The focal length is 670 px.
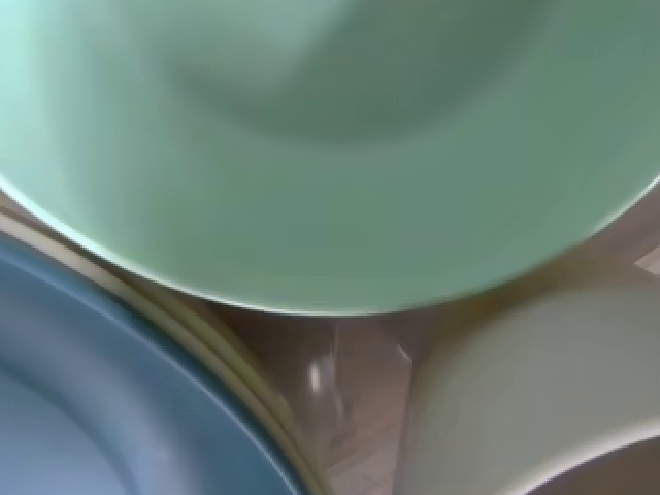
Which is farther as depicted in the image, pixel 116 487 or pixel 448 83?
pixel 116 487

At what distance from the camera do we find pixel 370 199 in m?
0.122

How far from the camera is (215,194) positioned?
0.387 ft

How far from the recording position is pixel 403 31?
13.3 cm

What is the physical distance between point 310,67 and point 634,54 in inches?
2.40

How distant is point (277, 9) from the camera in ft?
0.439

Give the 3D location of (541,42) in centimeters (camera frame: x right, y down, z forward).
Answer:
(3.9, -3.8, 12.4)

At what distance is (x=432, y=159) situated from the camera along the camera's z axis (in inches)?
4.96

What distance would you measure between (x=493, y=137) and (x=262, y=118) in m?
0.046

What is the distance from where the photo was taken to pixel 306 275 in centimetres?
10.2

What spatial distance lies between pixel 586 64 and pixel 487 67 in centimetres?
2.2

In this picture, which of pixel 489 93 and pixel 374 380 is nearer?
pixel 489 93

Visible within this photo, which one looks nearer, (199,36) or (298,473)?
(298,473)

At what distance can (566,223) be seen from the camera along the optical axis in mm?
95

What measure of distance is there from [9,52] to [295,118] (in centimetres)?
5.1

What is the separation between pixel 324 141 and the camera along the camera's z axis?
5.35 inches

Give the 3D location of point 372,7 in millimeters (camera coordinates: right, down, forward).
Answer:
(9, -46, 133)

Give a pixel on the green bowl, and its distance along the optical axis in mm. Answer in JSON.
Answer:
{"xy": [312, 110], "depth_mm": 137}
